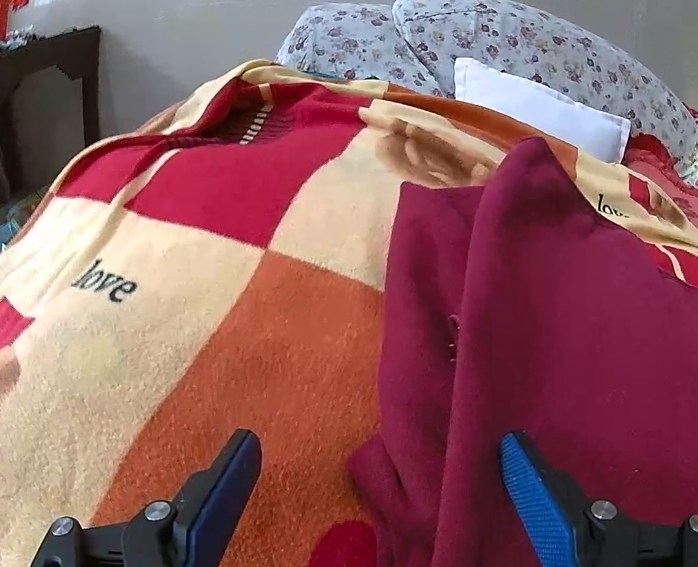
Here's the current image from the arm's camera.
**Question:** Estimate depth: pixel x=575, y=170.
A: 0.155 metres
B: 0.244 metres
C: 0.382 metres
**Answer:** C: 0.382 metres

**Question:** The maroon fleece garment @ x=611, y=363 is how far from the camera?
A: 0.127 metres
B: 0.278 metres
C: 0.607 metres
**Answer:** A: 0.127 metres

**Question:** Next, the distance between pixel x=324, y=392 and the maroon fleece garment @ x=611, y=363.
A: 0.248 metres
B: 0.971 metres
C: 0.126 metres
D: 0.491 metres
**Answer:** C: 0.126 metres

**Question:** I'd like to know which is nearer the camera: pixel x=598, y=435 or pixel x=223, y=257.
A: pixel x=223, y=257
B: pixel x=598, y=435
**Answer:** B: pixel x=598, y=435

**Question:** If you measured straight from pixel x=360, y=346 to pixel x=358, y=473 with a ruler, what would you get?
A: 0.057 metres
B: 0.088 metres
**Answer:** A: 0.057 metres

**Question:** Quick check: how far is pixel x=575, y=170 from pixel x=281, y=564?
A: 0.286 metres
B: 0.809 metres
C: 0.481 metres
**Answer:** C: 0.481 metres

**Question:** Which is nearest the camera out of pixel x=281, y=564 and pixel x=358, y=473?
A: pixel x=358, y=473
B: pixel x=281, y=564
**Answer:** B: pixel x=281, y=564

**Question:** What depth does the camera see pixel x=324, y=392 at?
A: 0.225 metres
B: 0.145 metres
**Answer:** B: 0.145 metres

